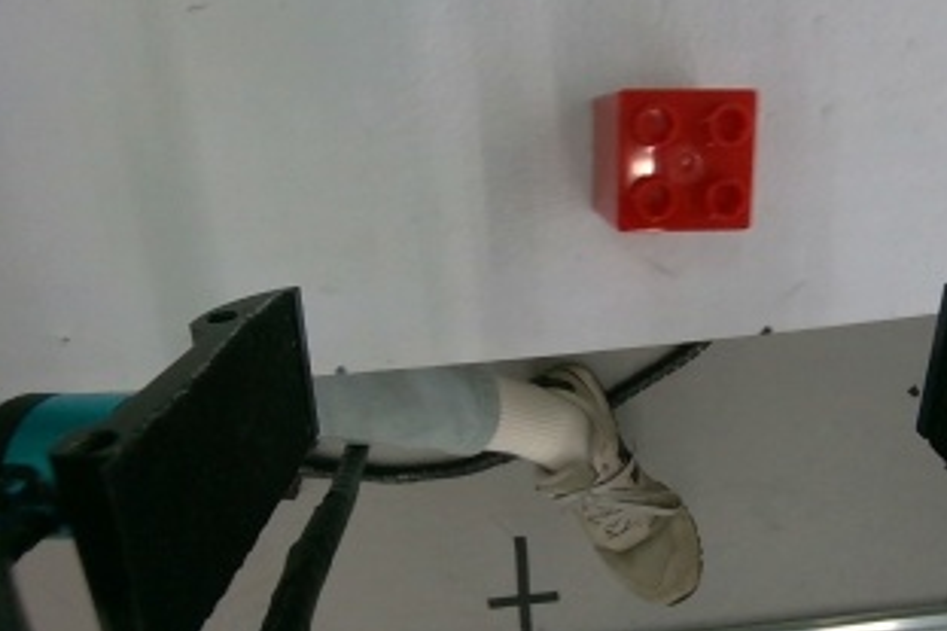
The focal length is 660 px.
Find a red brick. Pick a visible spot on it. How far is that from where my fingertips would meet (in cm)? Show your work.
Where the fingertips would meet: at (596, 324), depth: about 11.2 cm
Red brick: at (677, 160), depth: about 15.0 cm
Ahead = object depth - fingertip depth = 15.0 - 11.2 = 3.8 cm
Right of the fingertips: about 2.1 cm
Down from the fingertips: about -3.5 cm
Distance = sqrt(ahead^2 + right^2 + down^2) = sqrt(3.8^2 + 2.1^2 + (-3.5)^2) = 5.6 cm
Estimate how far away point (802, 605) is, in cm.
83.5
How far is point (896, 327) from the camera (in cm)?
75.1
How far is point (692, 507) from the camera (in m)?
0.786
